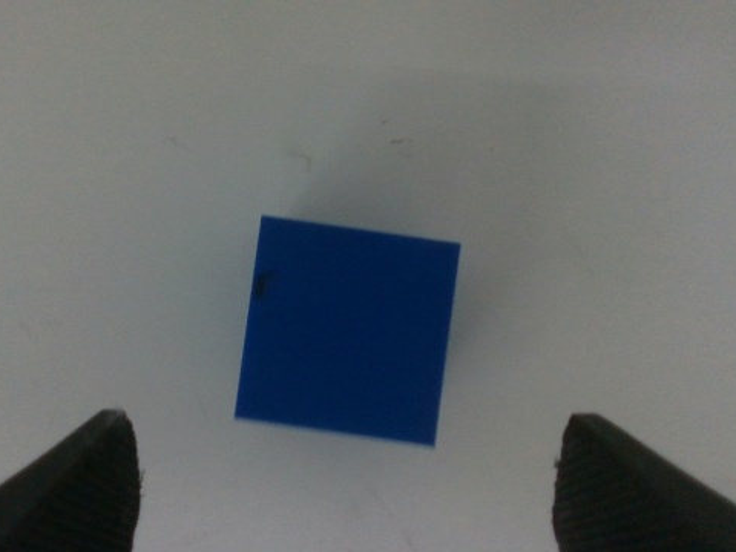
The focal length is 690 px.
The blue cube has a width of 1.9 inches.
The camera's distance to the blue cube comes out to 6.8 inches.
